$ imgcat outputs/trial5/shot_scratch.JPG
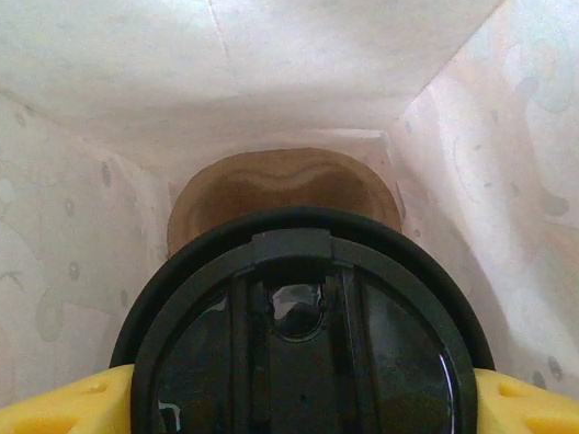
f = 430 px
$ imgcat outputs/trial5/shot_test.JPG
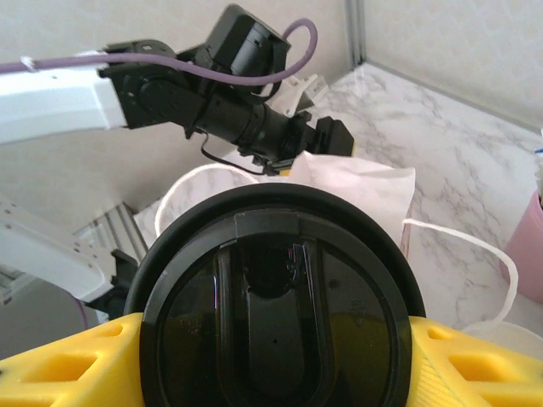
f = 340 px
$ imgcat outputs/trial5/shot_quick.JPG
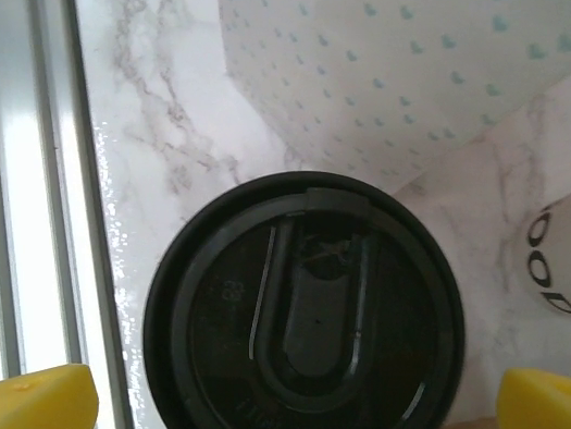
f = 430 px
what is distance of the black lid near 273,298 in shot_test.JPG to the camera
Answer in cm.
Close to 8.8 cm.

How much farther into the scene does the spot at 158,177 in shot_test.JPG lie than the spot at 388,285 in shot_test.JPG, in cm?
Roughly 72.6 cm.

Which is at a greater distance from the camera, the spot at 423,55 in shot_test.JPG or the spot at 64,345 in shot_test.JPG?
the spot at 423,55 in shot_test.JPG

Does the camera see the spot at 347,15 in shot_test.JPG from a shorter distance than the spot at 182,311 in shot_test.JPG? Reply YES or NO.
NO

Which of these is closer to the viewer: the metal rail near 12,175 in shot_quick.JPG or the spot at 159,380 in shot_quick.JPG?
The spot at 159,380 in shot_quick.JPG is nearer.

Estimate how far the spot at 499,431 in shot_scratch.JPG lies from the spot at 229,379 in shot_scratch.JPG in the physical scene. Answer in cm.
5.0 cm

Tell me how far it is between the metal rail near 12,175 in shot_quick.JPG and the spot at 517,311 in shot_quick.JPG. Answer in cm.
That's roughly 28.3 cm.

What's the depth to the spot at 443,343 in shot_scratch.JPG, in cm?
The spot at 443,343 in shot_scratch.JPG sits about 8.7 cm away.

